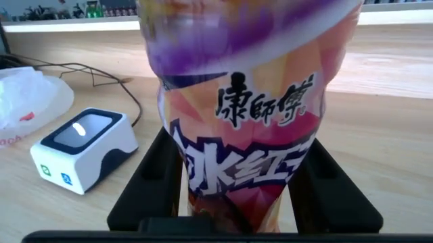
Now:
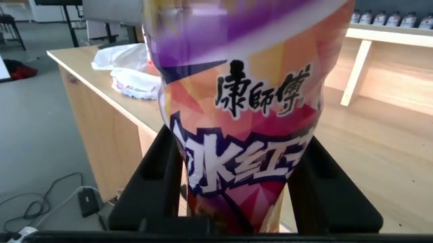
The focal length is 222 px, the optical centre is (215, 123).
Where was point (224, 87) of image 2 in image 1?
moved
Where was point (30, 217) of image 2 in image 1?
out of view
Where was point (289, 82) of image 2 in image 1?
on the gripper
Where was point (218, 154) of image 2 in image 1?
moved
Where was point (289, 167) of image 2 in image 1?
on the gripper
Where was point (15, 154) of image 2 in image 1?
out of view
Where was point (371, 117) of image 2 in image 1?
hidden
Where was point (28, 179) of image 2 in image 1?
out of view
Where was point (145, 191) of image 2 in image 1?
on the gripper
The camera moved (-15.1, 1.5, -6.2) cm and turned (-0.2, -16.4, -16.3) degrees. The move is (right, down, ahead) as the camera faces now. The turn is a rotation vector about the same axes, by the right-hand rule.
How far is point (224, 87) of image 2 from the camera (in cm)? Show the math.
Same point in image 1: it moved, so can't triangulate
Depth by eye ≈ 6.0 cm
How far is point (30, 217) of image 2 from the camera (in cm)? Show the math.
Same point in image 1: out of view, so can't triangulate
Depth by eye ≈ 138.1 cm
